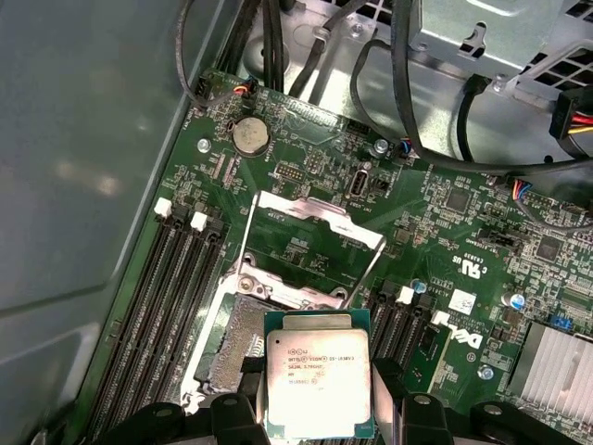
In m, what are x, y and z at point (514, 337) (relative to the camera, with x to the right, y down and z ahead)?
(0.123, 0.062, 0.205)

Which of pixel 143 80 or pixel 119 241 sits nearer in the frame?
pixel 143 80

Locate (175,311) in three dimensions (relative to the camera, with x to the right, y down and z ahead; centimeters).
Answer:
(-6.8, 4.7, 20.4)

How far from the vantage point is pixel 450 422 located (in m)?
0.103

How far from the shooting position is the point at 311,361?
0.481ft

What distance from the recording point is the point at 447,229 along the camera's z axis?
20.7 cm

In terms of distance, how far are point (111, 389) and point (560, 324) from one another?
10.04 inches

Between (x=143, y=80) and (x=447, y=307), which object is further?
(x=447, y=307)

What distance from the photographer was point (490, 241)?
0.205 metres

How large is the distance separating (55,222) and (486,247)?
212 mm

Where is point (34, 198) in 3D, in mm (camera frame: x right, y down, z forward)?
(-89, -10, 123)

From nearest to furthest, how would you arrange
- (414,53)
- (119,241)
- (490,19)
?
(490,19)
(119,241)
(414,53)

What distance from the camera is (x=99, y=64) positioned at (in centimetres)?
13.0

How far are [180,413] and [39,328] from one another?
9.2cm

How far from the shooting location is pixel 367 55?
223mm

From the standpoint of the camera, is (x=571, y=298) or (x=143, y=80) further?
(x=571, y=298)

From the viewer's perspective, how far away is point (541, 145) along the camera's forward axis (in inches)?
8.73

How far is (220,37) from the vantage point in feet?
0.708

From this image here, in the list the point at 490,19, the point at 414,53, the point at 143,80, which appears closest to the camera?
the point at 490,19

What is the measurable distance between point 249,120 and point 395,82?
3.33 inches

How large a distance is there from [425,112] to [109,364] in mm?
236

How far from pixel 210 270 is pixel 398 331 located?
11.0 centimetres

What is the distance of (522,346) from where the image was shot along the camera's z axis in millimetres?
205
